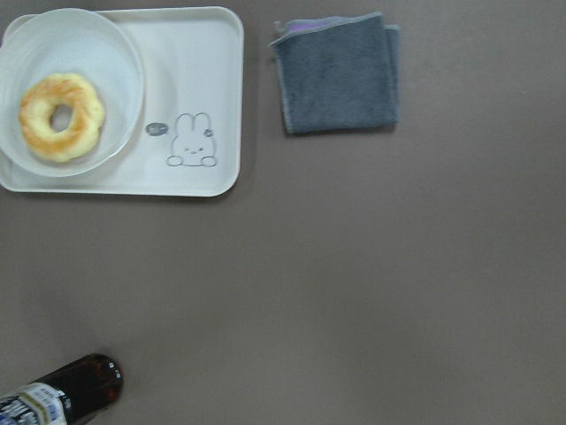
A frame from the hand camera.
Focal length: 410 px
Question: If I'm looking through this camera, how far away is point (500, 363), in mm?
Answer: It's 418 millimeters away.

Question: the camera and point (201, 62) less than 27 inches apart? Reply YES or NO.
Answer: YES

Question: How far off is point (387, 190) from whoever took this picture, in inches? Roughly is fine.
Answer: Looks like 17 inches.

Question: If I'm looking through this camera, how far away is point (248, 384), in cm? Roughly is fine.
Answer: 45 centimeters or so.

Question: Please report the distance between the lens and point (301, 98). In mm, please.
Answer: Depth: 452 millimeters.

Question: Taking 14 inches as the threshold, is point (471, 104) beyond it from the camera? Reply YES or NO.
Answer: YES

